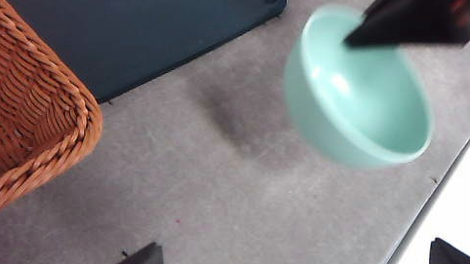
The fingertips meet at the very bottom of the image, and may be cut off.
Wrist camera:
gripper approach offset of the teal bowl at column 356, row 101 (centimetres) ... 27.2
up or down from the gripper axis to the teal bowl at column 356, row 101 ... down
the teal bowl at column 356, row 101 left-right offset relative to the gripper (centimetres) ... right: 5.0
